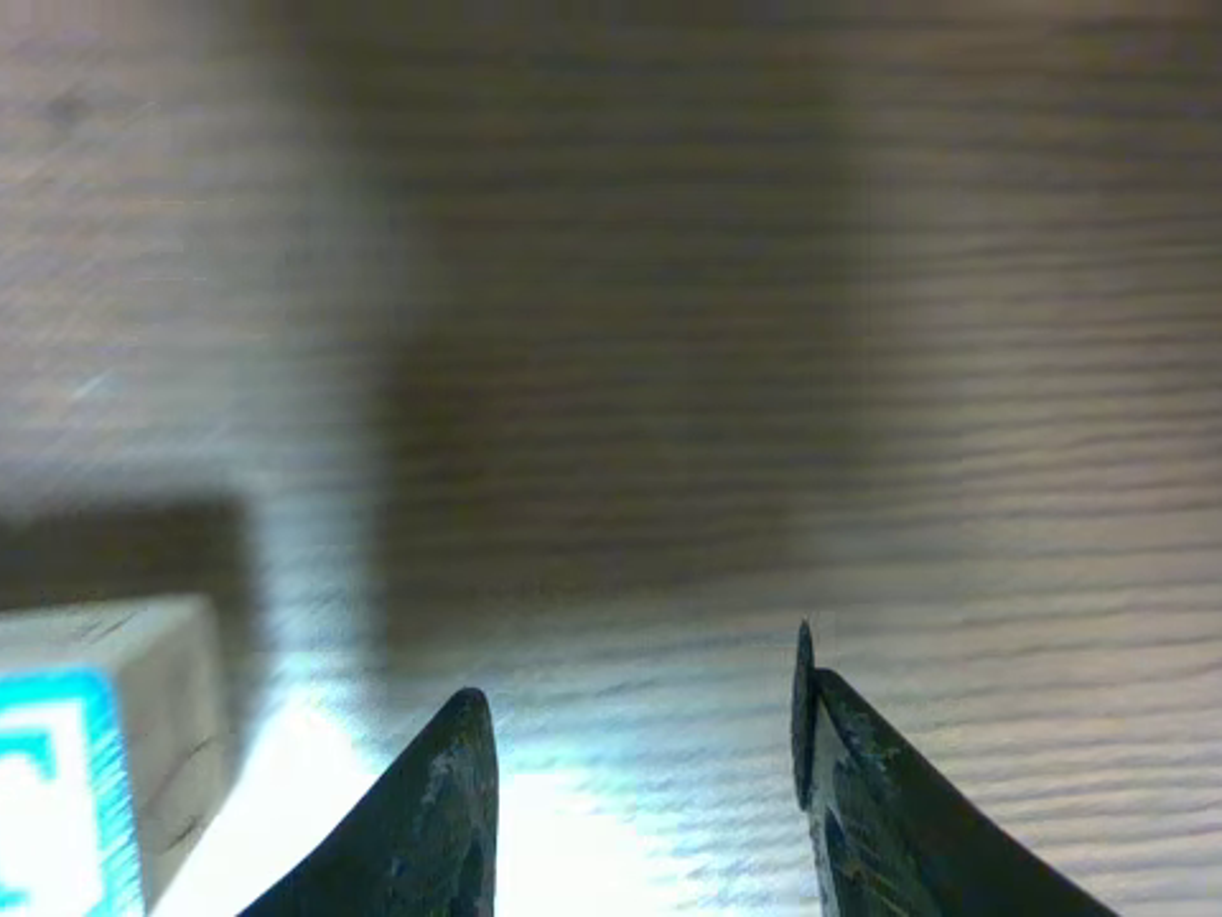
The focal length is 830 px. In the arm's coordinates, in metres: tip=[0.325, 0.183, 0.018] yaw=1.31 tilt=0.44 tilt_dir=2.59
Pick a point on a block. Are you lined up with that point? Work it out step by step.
Block: pixel (29, 767)
Where the gripper would land: (603, 689)
Error right in the image ≈ -0.060 m
Error up in the image ≈ 0.004 m
Image right, in the arm's axes = (cos(yaw), sin(yaw)) = (cos(1.31), sin(1.31)) = (0.258, 0.966)
Image up, in the arm's axes = (-sin(yaw), cos(yaw)) = (-0.966, 0.258)
Move = error right × image right + error up × image up = -0.060 × (0.258, 0.966) + 0.004 × (-0.966, 0.258) = (-0.019, -0.057) m
Goal = tip + move = (0.325, 0.183) + (-0.019, -0.057) = (0.306, 0.126) m
Length of the move = √((-0.019)² + (-0.057)²) = 0.060 m
Lined up (within 0.02 m)? 0.060 ≥ 0.02, so no
